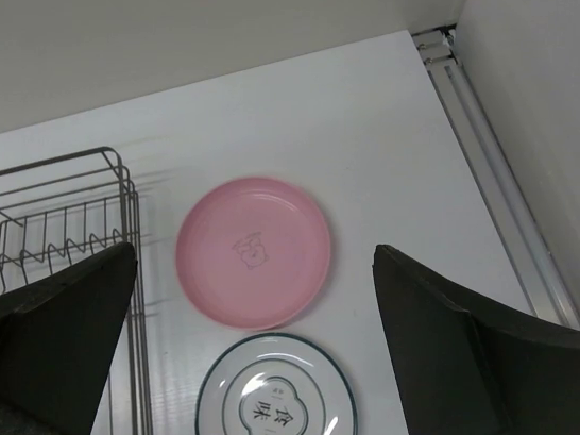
Laying a cloth over one half of the frame, right or left, which half leaves the part of the dish rack @ (5,229) covered? Left.
Swinging the camera right or left: which one points it more at the dish rack @ (5,229)? Left.
